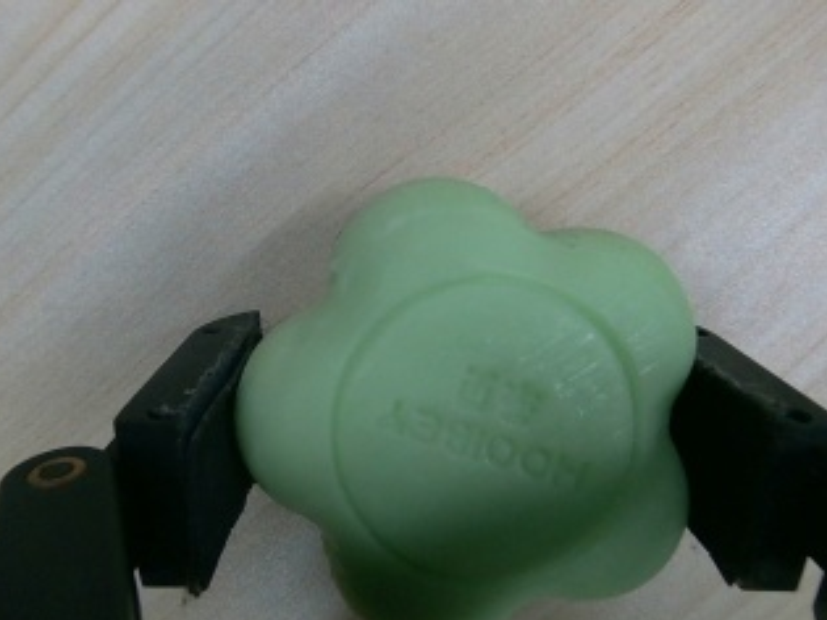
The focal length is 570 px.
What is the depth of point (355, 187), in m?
0.107
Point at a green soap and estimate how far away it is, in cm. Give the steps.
Location: (455, 400)
Endpoints: (241, 395), (668, 415)
Size in the image = sqrt((668 - 241)**2 + (415 - 395)**2) = 427 px
True size ~ 5.6 cm
Distance = focal length * true size / size in the image = 570 * 5.6 / 427 = 7.5 cm
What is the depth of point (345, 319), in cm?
7.0
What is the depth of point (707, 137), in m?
0.107
